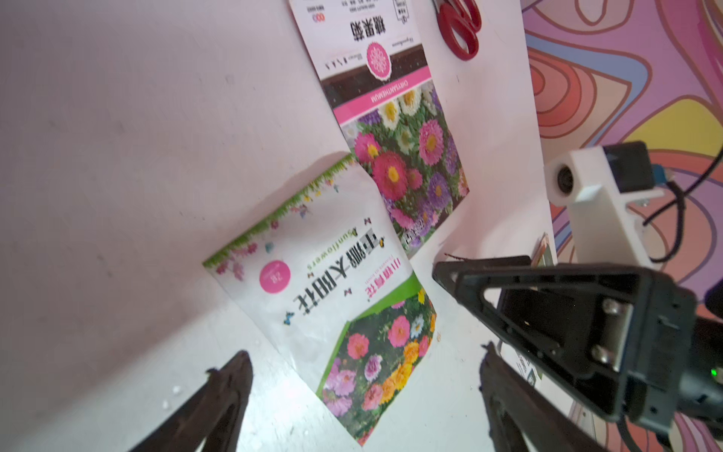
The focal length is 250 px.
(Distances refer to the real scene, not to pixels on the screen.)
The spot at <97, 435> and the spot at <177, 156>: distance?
102 millimetres.
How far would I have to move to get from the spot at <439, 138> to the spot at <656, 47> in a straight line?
355 millimetres.
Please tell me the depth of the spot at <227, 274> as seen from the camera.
119 millimetres.
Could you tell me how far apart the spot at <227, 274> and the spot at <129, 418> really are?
59 millimetres.
